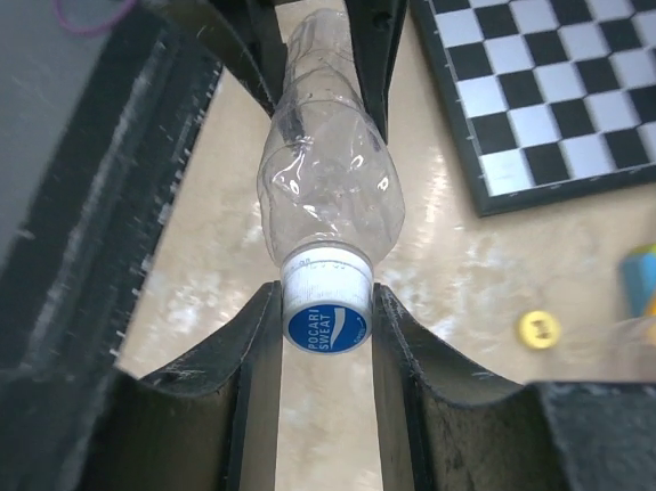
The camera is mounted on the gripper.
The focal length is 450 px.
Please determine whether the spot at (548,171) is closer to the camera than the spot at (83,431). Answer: No
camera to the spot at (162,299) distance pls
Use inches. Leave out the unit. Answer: 14.2
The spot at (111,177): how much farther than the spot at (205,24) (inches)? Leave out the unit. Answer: 8.1
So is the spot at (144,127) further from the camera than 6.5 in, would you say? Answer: Yes
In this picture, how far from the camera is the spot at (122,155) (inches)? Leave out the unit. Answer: 15.0
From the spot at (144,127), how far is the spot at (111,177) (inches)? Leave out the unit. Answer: 2.1
